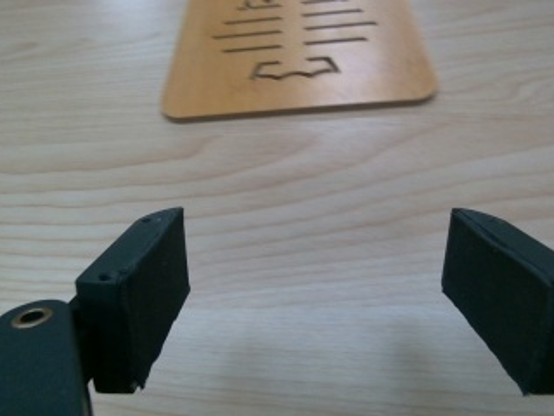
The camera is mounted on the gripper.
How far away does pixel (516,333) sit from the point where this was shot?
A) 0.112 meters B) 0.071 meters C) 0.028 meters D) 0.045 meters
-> B
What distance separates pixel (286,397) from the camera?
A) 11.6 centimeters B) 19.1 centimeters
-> A
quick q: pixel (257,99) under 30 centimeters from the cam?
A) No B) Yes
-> B
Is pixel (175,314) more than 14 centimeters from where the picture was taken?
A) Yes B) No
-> B
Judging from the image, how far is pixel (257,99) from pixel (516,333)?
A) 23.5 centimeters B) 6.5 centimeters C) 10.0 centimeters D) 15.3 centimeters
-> D
